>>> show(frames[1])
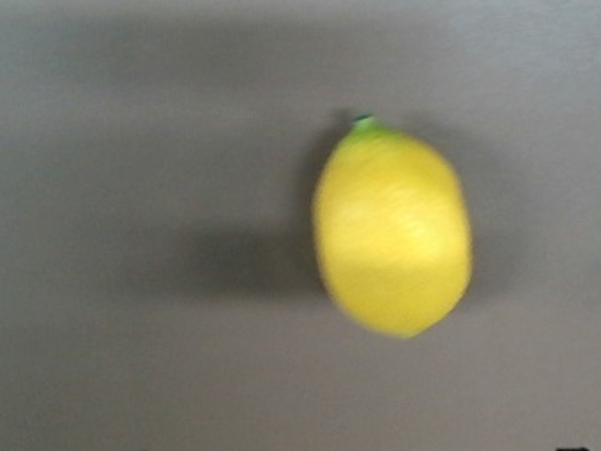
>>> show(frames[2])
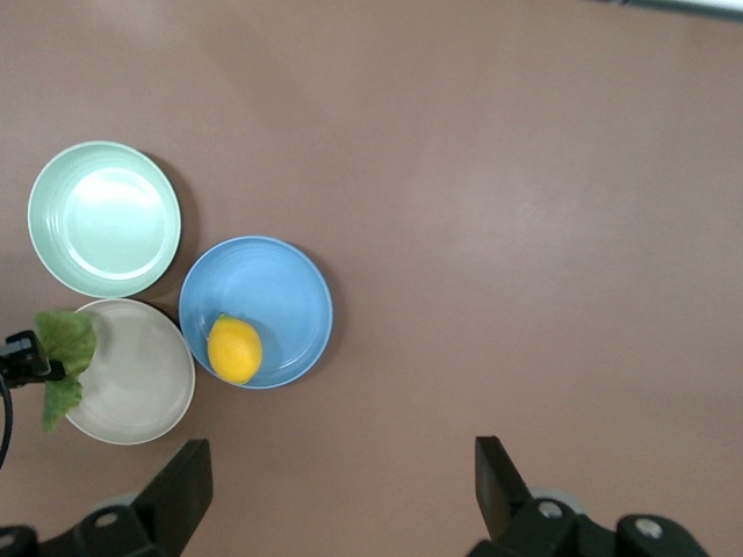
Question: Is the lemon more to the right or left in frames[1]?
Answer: Right.

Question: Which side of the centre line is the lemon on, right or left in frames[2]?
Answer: Left.

